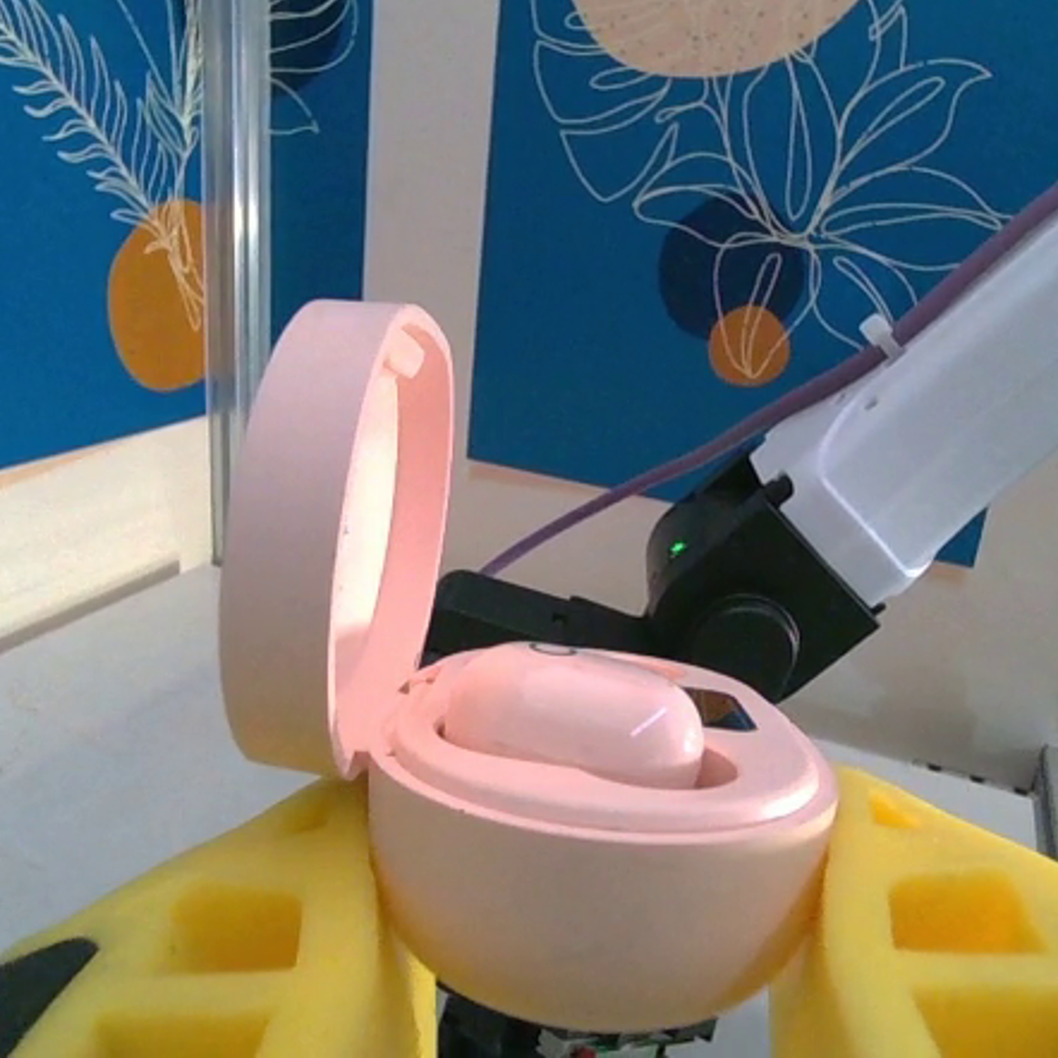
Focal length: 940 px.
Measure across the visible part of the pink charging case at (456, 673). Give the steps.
Real size ≈ 5.9 cm
Edges: (244, 435), (746, 998)
Apparent size = √((746 − 244)² + (998 − 435)²) = 754 px
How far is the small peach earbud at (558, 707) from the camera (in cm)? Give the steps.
Real size ≈ 2.2 cm
Edges: (456, 686), (702, 738)
Apparent size = √((702 − 456)² + (738 − 686)²) = 251 px
Distance from the camera = focal length × real size / apparent size = 940 × 2.2 / 251 = 8.2 cm
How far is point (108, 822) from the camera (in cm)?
51.8
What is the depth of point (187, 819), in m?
0.53
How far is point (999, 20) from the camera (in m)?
0.60
